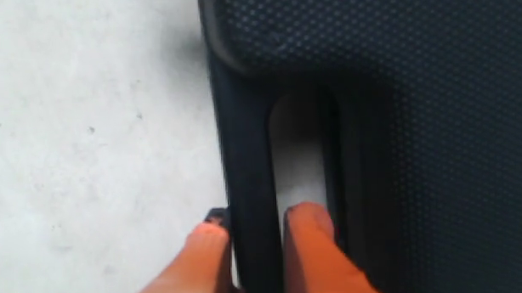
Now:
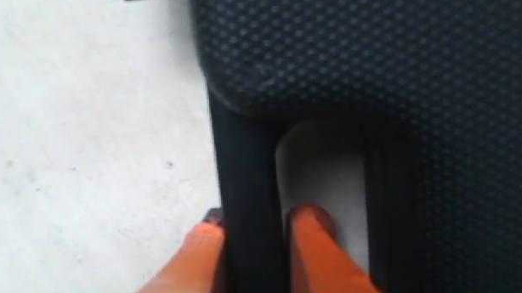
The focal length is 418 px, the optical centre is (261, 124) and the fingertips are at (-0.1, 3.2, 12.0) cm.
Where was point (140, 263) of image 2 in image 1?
[52, 216]
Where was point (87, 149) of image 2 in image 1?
[14, 108]
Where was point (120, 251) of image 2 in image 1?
[34, 205]
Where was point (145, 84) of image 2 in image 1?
[79, 56]
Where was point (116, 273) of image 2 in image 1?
[28, 225]
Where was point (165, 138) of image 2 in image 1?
[90, 105]
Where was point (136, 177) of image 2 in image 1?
[58, 139]
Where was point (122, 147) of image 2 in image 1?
[49, 110]
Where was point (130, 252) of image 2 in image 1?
[44, 206]
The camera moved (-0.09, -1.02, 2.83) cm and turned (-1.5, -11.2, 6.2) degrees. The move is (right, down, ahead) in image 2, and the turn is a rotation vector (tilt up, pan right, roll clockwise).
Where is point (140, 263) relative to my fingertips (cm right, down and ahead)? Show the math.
Same point in image 1: (52, 216)
Lens distortion: small
With the camera's turn undone = (52, 216) rotated by (1.5, 11.2, -6.2) degrees = (156, 215)
Disparity in y = 215 - 263 = -48 px
Pixels from centre = 215 - 124 = 91 px
Depth = (focal length × move down - pixels from centre × move ahead) / disparity = (418 × (-1.02) - 91 × 2.83) / (-48) = (-426.36 - 257.53) / (-48) = -683.89 / (-48) = 14.2 cm
Right of the camera = (x - centre x) × depth / focal length = (140 - 261) × 14.2 / 418 = -4.1 cm
Down from the camera = (y - centre y) × depth / focal length = (263 - 124) × 14.2 / 418 = 4.7 cm
Offset = (right, down, depth) - fingertips = (-4.1, 4.7, 14.2) - (-0.1, 3.2, 12.0) = (-4.0, 1.5, 2.2) cm
Would closing now pinch that exact spot? no
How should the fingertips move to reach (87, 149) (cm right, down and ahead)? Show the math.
Same point in image 1: (14, 108)
Lens distortion: small
With the camera's turn undone = (14, 108) rotated by (1.5, 11.2, -6.2) degrees = (113, 119)
Disparity in y = 119 - 149 = -30 px
Pixels from centre = 119 - 124 = -5 px
Depth = (focal length × move down - pixels from centre × move ahead) / disparity = (418 × (-1.02) - (-5) × 2.83) / (-30) = (-426.36 - (-14.15)) / (-30) = -412.21 / (-30) = 13.7 cm
Right of the camera = (x - centre x) × depth / focal length = (87 - 261) × 13.7 / 418 = -5.7 cm
Down from the camera = (y - centre y) × depth / focal length = (149 - 124) × 13.7 / 418 = 0.8 cm
Offset = (right, down, depth) - fingertips = (-5.7, 0.8, 13.7) - (-0.1, 3.2, 12.0) = (-5.6, -2.4, 1.7) cm
Would closing now pinch that exact spot? no
